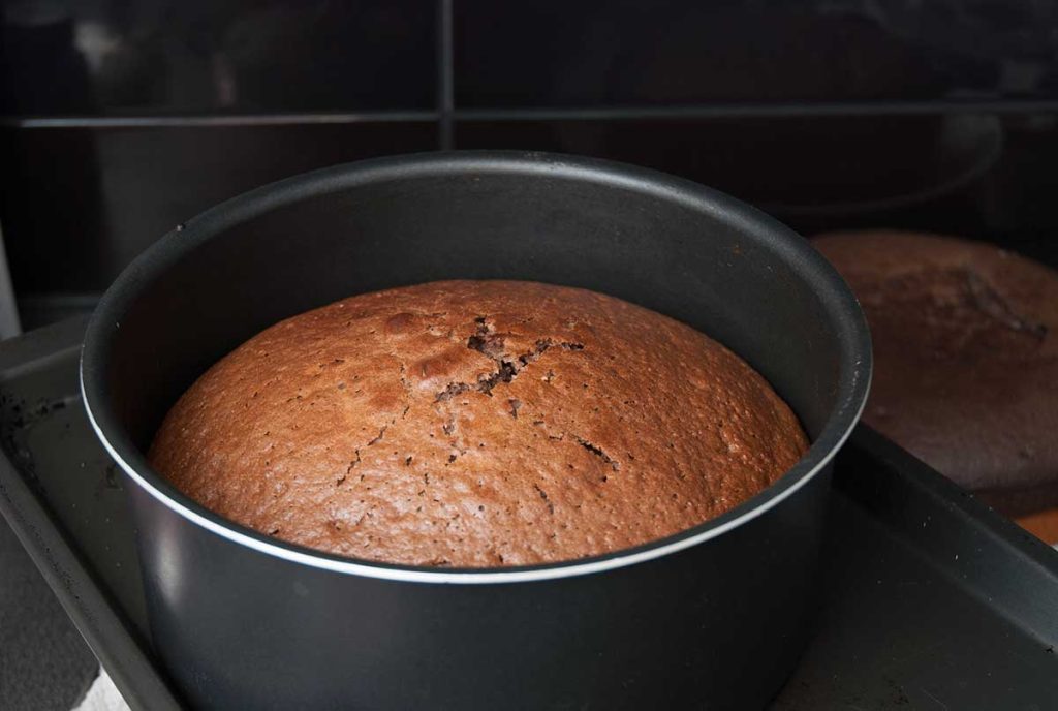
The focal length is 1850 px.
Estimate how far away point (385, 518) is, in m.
0.503
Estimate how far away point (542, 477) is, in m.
0.510
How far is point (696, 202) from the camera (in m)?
0.579
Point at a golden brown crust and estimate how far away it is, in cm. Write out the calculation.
Position in the image: (477, 425)
Edge pixels: (160, 430), (795, 425)
Size in pixels = sqrt((795 - 160)^2 + (430 - 425)^2) = 635 px
True size ≈ 18.3 cm
Distance = focal length * true size / size in pixels = 1850 * 18.3 / 635 = 53.3 cm
